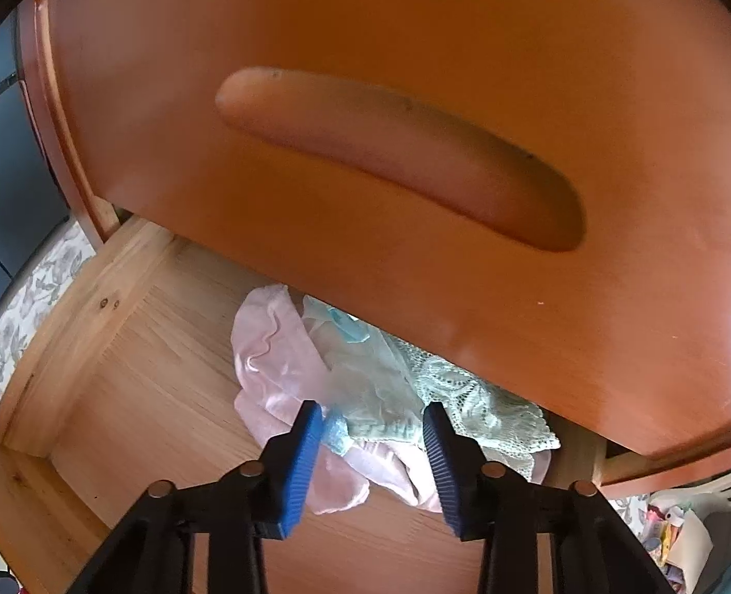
the depth at pixel column 440, row 364?

approximately 5.7 in

Could you estimate how far pixel column 351, row 343 is from the camera?

approximately 5.3 in

What's farther from the viewpoint: pixel column 285, row 445 or pixel column 322, row 329?

pixel column 322, row 329

How far is pixel column 285, row 445 from pixel column 406, row 188?

approximately 3.1 in

